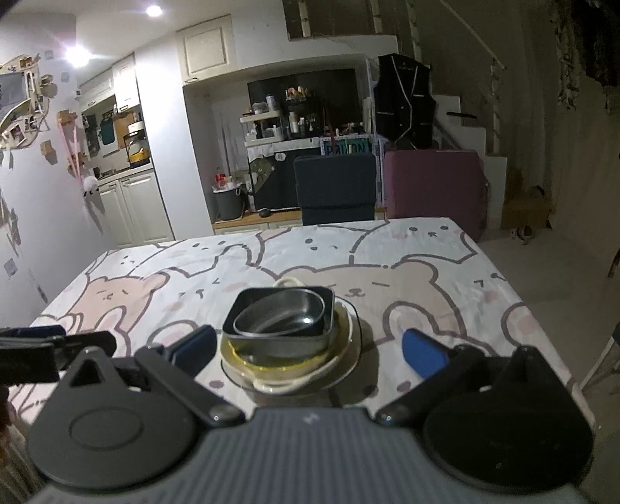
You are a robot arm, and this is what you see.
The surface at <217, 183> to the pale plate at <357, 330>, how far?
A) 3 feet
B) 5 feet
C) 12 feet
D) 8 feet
D

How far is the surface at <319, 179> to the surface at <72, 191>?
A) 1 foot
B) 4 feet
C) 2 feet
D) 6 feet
B

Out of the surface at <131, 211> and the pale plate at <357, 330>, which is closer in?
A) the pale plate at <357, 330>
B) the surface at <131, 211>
A

